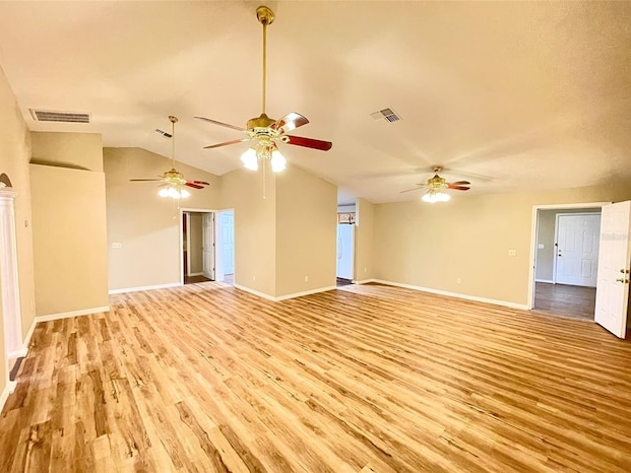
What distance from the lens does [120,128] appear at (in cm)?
514

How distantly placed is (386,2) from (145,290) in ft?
24.5

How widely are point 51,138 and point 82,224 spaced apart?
156 cm

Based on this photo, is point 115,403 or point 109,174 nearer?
point 115,403

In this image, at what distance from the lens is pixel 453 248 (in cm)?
680

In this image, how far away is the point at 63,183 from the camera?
4.77 metres

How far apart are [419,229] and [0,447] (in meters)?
7.59

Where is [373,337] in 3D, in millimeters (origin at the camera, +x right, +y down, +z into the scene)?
(857, 1499, 4161)

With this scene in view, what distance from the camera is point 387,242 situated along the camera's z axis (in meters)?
8.19

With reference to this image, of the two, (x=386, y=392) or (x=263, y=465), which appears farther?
(x=386, y=392)

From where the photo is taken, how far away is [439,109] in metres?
3.35

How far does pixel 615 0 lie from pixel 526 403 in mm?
3188

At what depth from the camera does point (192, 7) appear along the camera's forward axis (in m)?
2.27

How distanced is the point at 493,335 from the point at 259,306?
4.10m

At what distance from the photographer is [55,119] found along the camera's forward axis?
4.28 metres

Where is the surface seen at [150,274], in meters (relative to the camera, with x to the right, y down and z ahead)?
(-4.20, 0.97, 7.13)

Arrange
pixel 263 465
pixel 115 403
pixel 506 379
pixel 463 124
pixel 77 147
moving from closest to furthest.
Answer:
pixel 263 465
pixel 115 403
pixel 506 379
pixel 463 124
pixel 77 147

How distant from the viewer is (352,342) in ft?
13.0

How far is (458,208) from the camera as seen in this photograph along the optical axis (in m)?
6.70

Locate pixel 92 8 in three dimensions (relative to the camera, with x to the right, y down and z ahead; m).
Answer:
(-1.72, -1.76, 2.16)

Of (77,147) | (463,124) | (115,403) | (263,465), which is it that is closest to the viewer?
(263,465)

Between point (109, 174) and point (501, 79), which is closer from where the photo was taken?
point (501, 79)

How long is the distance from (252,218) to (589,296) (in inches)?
327
